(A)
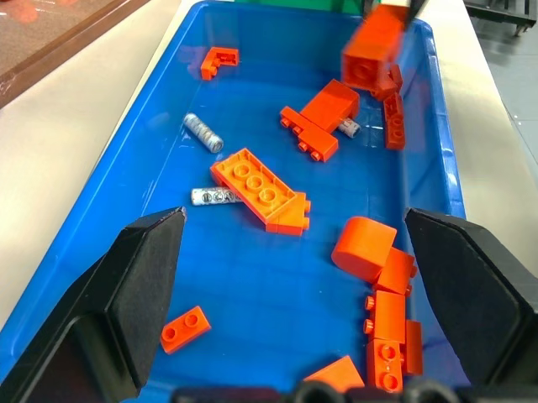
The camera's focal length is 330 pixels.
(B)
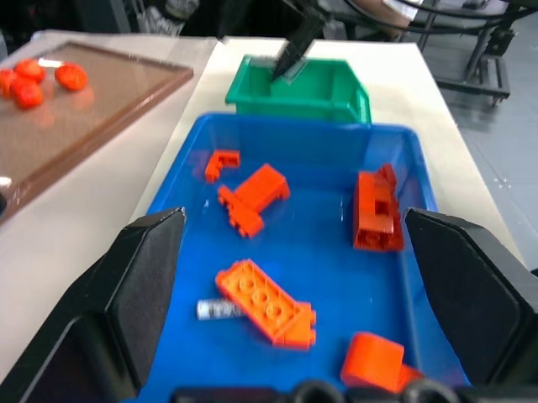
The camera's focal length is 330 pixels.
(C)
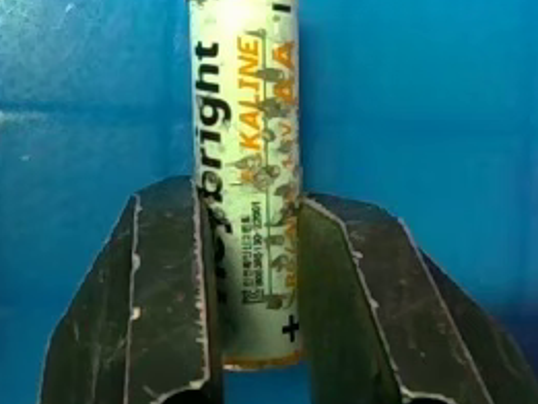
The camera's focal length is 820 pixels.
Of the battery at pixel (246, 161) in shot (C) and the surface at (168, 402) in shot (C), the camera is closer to the surface at (168, 402) in shot (C).
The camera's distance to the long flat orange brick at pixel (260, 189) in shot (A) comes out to 23 cm.
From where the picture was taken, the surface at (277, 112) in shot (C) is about 11 cm away.
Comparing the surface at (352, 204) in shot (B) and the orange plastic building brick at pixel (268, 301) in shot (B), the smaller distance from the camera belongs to the orange plastic building brick at pixel (268, 301) in shot (B).
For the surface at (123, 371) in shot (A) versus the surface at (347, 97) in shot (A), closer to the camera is the surface at (123, 371) in shot (A).
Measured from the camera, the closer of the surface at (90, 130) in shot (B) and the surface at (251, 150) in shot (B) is the surface at (251, 150) in shot (B).
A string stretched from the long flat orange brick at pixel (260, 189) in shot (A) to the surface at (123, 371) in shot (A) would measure 17 cm.
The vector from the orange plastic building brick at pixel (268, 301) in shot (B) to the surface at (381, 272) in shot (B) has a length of 10 cm.
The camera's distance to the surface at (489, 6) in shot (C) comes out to 13 cm.
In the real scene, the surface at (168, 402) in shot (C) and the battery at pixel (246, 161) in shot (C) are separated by 5 cm, point to point.
